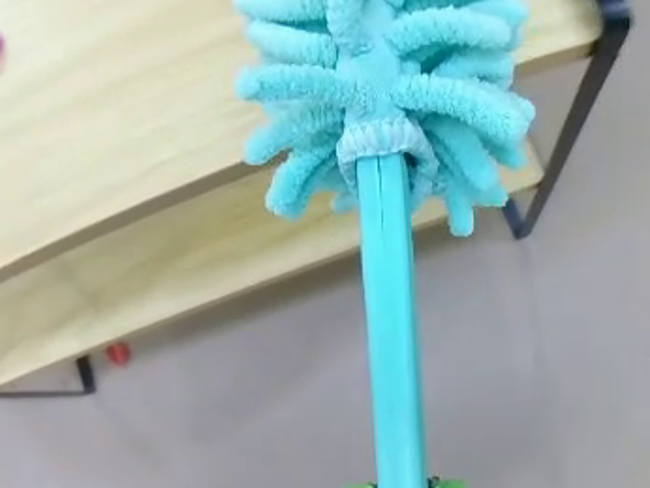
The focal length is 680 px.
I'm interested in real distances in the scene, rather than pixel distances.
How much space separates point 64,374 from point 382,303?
0.538m

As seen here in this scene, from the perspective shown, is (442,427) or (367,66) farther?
(442,427)

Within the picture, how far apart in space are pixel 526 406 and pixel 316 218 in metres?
0.244

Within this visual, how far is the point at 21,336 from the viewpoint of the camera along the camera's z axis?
431 millimetres

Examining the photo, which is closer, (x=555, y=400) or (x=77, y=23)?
(x=77, y=23)

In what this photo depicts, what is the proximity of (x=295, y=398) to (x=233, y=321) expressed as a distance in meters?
0.084

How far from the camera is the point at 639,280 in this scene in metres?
0.518

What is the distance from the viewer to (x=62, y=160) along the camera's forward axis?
0.242 metres

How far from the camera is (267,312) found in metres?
0.568

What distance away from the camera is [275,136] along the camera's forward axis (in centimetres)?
14.4

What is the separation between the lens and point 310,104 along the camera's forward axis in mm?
138

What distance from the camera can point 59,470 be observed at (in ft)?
1.887

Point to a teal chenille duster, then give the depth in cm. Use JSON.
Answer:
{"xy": [382, 34], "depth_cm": 13.3}

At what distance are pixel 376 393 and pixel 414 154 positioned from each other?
47mm

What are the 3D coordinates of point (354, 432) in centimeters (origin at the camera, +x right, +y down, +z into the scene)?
(2.3, 15.2, 53.5)

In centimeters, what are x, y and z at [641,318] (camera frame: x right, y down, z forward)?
(25.7, 5.6, 51.1)

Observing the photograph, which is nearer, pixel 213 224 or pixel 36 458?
pixel 213 224

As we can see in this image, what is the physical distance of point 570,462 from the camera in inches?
19.66
